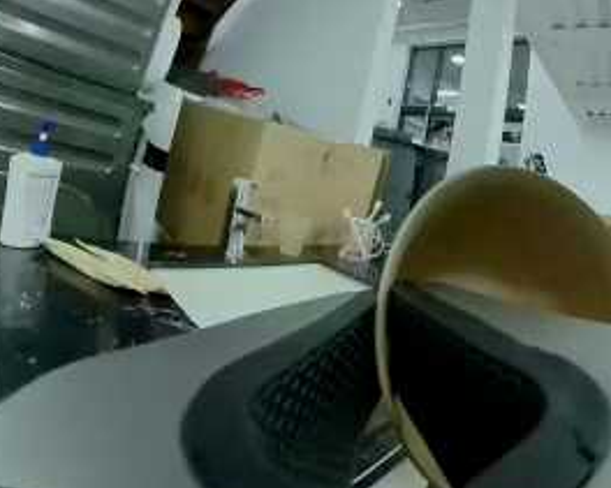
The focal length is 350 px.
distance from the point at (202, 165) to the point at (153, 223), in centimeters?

67.3 centimetres

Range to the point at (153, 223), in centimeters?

158.7 centimetres

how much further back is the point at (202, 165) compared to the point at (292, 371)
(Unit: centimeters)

95.8 centimetres

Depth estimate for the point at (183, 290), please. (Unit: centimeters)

60.8 centimetres

